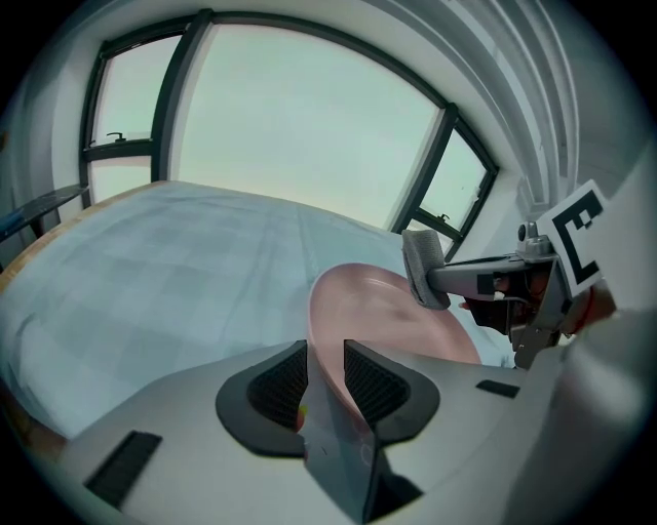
nearer to lens (the cloth at (421,270) / the spot at (442,159)) ... the cloth at (421,270)
the spot at (409,270) depth ... 0.17 meters
